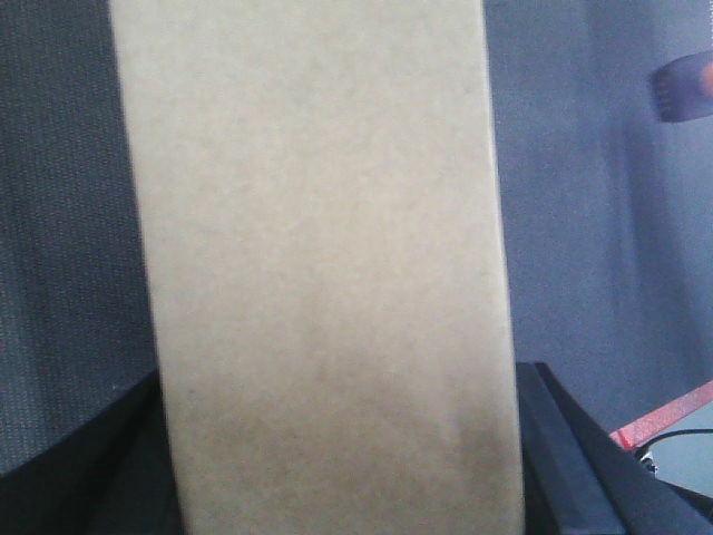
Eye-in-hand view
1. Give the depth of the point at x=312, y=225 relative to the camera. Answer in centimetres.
7.9 cm
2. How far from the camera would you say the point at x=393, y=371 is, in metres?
0.078 m
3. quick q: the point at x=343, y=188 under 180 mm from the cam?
yes
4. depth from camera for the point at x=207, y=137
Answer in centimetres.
7.8 cm
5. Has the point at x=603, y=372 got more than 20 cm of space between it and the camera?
yes
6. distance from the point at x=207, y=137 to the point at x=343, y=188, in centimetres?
2.0 cm
